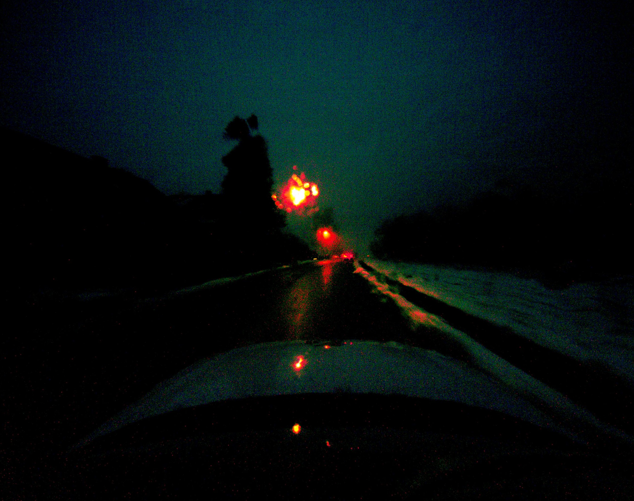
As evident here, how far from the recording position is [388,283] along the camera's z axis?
9437 mm

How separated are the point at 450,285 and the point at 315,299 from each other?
16.1ft

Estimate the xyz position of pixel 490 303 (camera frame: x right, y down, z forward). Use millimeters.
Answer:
(3830, 1207, 5372)

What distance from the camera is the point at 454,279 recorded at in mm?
10747

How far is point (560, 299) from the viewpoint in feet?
21.4

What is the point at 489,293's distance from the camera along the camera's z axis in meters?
6.69

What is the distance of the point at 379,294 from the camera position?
759 cm

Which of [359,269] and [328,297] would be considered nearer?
[328,297]

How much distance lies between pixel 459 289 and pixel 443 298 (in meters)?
1.22

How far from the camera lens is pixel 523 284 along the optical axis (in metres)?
10.3

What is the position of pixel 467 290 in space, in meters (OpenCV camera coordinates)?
(4.16, 1.18, 6.76)

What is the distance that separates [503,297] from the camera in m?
5.72

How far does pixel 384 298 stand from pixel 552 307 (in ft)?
11.9

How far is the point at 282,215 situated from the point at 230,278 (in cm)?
2423

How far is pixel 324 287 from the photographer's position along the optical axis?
959cm

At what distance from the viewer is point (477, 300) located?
5.61m

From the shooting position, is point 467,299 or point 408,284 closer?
point 467,299

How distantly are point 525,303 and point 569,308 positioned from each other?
892 millimetres

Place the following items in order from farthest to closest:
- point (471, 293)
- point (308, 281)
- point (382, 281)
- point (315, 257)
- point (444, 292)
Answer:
point (315, 257), point (308, 281), point (382, 281), point (444, 292), point (471, 293)

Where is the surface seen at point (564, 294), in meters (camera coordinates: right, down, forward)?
(7.76, 1.43, 7.57)

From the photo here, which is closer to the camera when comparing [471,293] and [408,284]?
[471,293]

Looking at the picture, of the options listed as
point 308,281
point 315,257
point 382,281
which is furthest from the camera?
point 315,257

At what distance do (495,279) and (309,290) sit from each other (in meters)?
9.97
